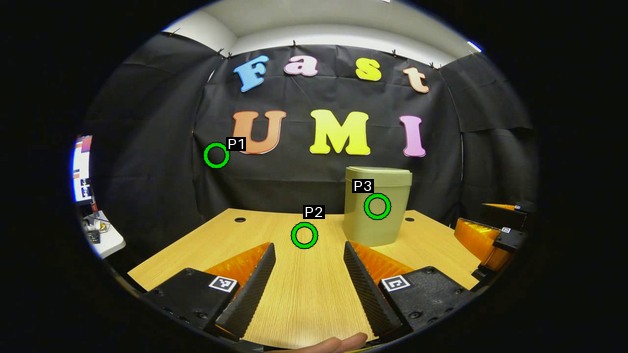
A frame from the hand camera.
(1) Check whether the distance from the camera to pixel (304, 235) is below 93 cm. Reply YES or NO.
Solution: YES
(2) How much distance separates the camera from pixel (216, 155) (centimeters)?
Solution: 71.3 cm
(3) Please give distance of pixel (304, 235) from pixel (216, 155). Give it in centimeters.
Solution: 63.5 cm
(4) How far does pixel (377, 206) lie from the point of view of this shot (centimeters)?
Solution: 42.5 cm
